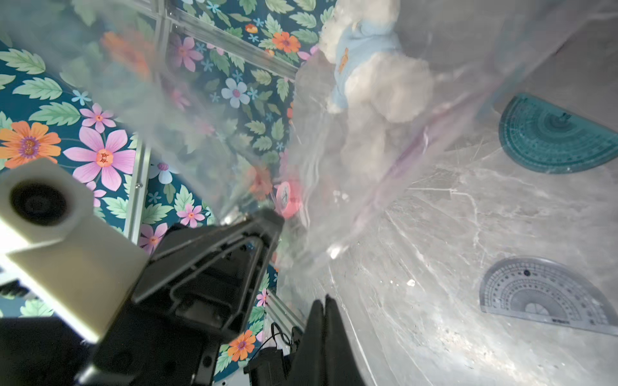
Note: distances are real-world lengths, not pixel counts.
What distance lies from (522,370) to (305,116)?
0.64 metres

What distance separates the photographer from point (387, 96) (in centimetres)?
27.3

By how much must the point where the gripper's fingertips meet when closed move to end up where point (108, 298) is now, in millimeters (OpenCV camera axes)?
(-115, 6, 22)

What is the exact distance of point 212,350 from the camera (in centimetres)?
13.0

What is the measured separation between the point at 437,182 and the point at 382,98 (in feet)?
0.44

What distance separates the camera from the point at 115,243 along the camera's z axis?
13.1 centimetres

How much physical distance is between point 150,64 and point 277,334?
80.1 cm

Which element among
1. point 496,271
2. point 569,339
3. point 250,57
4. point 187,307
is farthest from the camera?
point 250,57

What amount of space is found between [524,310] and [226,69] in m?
0.84

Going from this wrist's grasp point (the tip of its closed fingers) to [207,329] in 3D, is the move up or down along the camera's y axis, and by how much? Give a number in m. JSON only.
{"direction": "down", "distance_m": 0.025}

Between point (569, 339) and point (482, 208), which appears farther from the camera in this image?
point (482, 208)

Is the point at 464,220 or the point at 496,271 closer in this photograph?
the point at 496,271

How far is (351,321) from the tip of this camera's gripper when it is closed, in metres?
0.38

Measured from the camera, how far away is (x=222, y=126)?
695mm

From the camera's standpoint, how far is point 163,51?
58.3 cm

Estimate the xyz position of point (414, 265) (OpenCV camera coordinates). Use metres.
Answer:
(0.142, 0.108, 0.322)

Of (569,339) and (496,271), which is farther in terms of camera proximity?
(496,271)

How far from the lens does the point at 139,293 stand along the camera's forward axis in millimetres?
110

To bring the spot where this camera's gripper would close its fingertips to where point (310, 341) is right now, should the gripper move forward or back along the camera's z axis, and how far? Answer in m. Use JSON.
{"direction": "back", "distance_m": 0.026}

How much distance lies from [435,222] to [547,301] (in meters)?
0.12

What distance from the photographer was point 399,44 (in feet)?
1.01

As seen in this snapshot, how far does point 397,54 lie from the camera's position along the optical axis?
0.986ft

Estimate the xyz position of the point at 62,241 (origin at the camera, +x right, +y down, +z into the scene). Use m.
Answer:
(-0.128, 0.025, 0.108)

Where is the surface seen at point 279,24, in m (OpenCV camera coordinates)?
(-0.110, -0.423, 0.601)

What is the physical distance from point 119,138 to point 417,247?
0.72 meters

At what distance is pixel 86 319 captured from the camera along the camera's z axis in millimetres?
106

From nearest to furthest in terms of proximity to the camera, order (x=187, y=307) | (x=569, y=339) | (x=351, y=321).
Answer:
1. (x=187, y=307)
2. (x=569, y=339)
3. (x=351, y=321)
